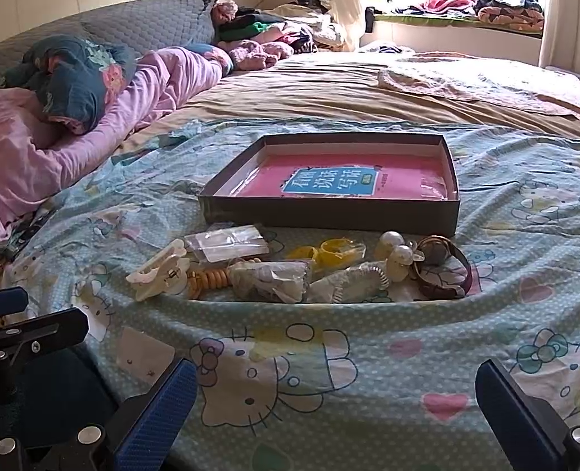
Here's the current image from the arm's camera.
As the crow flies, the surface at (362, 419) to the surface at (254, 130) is 66.8 centimeters.
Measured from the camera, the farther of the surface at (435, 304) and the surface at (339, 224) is the surface at (339, 224).
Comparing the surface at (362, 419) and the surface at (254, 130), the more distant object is the surface at (254, 130).
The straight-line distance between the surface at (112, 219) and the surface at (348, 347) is 42.2 centimeters.
